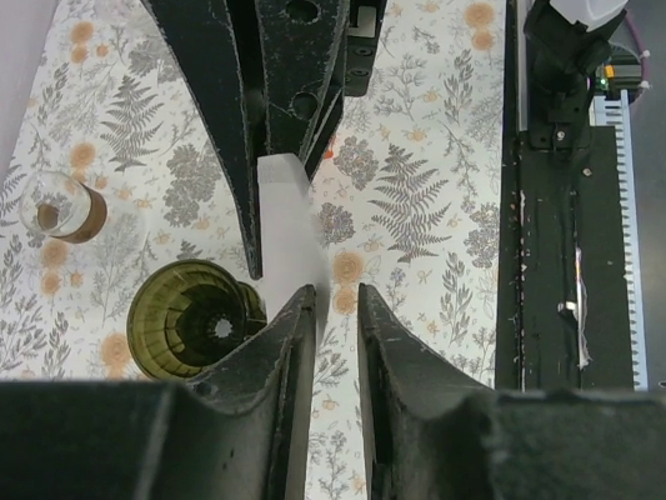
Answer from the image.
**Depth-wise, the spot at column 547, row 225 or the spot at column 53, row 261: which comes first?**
the spot at column 547, row 225

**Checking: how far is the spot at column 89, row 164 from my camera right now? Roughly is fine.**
around 71 centimetres

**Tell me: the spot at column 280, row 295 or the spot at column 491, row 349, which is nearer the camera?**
the spot at column 280, row 295

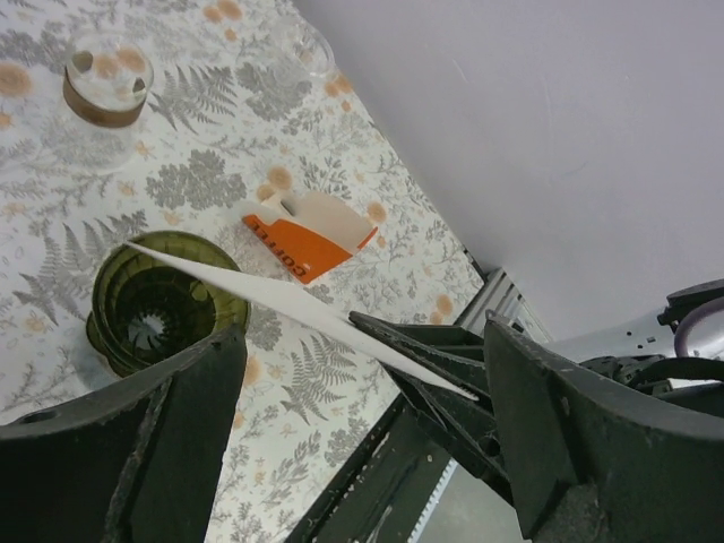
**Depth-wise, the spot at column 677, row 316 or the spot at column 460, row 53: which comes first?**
the spot at column 677, row 316

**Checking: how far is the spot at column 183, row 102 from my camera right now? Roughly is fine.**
around 60 centimetres

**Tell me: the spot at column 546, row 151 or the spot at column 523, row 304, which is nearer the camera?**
the spot at column 546, row 151

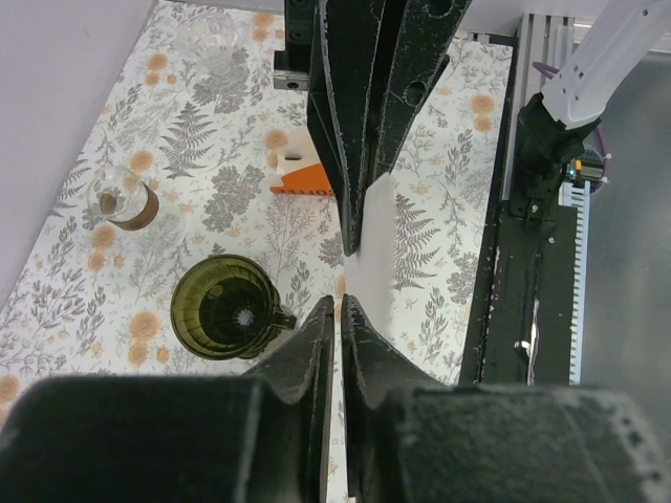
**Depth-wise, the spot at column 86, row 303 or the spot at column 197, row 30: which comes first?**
the spot at column 86, row 303

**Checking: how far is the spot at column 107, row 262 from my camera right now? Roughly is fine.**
around 66 centimetres

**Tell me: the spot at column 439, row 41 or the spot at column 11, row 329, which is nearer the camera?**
the spot at column 439, row 41

